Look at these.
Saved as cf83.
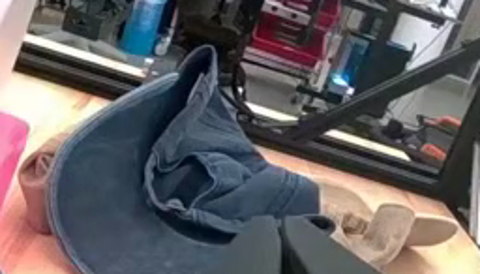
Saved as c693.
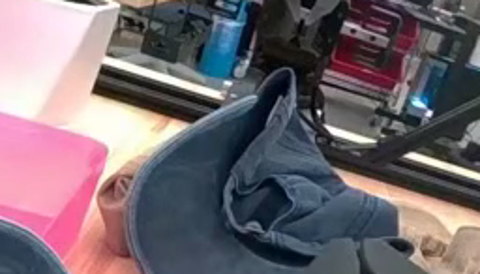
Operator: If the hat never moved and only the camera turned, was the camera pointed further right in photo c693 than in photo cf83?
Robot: no
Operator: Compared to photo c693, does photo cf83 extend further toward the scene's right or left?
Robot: right
